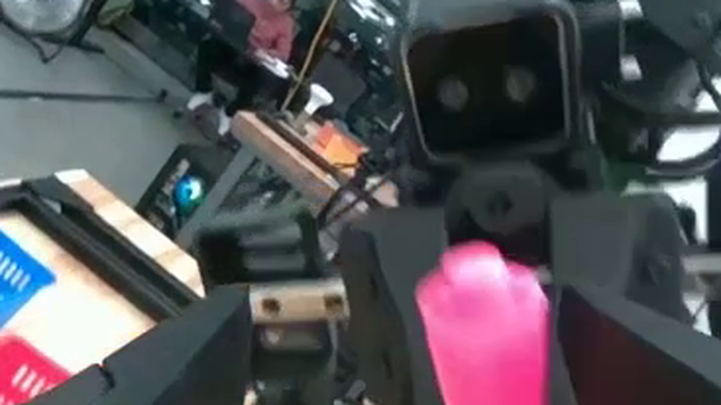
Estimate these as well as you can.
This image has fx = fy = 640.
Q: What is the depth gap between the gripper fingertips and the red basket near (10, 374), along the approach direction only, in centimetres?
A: I'd say 25.2 cm.
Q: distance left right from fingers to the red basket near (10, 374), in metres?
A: Something like 0.235 m left.
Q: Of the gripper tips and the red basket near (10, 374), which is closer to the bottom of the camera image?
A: The red basket near (10, 374) is nearer the bottom of the camera image than the gripper tips.
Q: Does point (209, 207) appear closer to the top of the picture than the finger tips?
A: Yes.
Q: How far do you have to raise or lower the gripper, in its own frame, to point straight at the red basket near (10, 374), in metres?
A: It's 0.189 m down.
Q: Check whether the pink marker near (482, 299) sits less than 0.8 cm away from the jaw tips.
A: No
